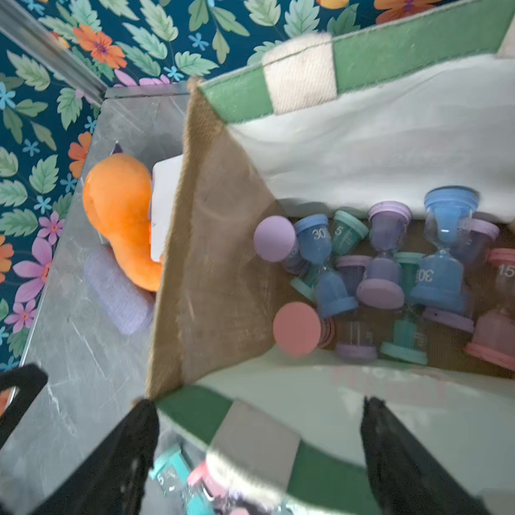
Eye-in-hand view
> Estimate the sideways and vertical offset of the bag seen at (383, 134) from the gripper's line of sight. A rough figure will do.
right: 4 in; up: 3 in
> How far ahead of the fingertips, along the gripper's axis, is the bag seen at (383, 134)? A rough figure will do.
roughly 6 in
